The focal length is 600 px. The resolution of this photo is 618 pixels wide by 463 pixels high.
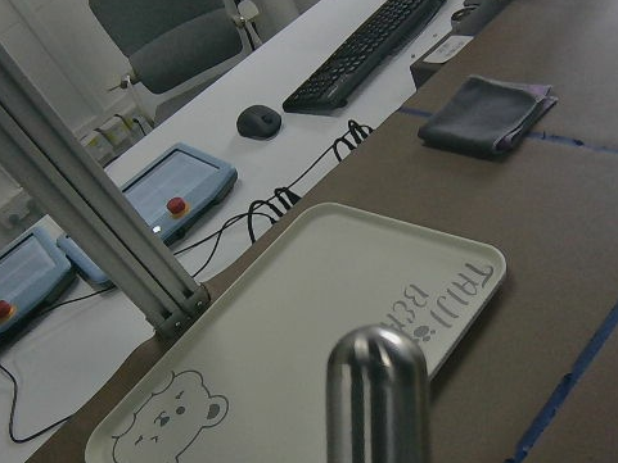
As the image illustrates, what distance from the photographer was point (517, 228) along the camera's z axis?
0.563 metres

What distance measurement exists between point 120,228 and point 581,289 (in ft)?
1.369

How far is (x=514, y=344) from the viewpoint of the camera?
1.540 feet

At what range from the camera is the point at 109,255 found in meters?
0.579

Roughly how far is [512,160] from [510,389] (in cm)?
29.2

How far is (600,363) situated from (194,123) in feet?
2.987

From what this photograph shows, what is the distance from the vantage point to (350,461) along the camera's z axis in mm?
110

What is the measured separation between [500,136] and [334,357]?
1.877 ft

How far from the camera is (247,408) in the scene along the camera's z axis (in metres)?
0.541

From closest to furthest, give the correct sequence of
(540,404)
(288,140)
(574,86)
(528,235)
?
(540,404) < (528,235) < (574,86) < (288,140)

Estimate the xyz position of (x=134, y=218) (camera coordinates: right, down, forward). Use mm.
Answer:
(-166, -12, 578)

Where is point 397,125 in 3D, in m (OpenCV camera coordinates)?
(0.118, -0.141, 0.796)

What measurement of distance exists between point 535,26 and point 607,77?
0.199m

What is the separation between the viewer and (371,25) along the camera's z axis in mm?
1116

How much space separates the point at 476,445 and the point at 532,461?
0.040 metres

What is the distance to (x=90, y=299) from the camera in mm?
897

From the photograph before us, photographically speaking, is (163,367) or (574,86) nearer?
(163,367)

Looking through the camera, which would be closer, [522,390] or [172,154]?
[522,390]

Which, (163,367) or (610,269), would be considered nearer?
(610,269)

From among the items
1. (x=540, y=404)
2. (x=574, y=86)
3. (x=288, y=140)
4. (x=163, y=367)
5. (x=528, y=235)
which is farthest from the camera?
(x=288, y=140)

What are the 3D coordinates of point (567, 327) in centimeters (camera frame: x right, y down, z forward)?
(20.5, 7.6, 46.3)

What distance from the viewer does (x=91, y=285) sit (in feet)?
3.001

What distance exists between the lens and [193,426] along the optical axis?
1.803 ft
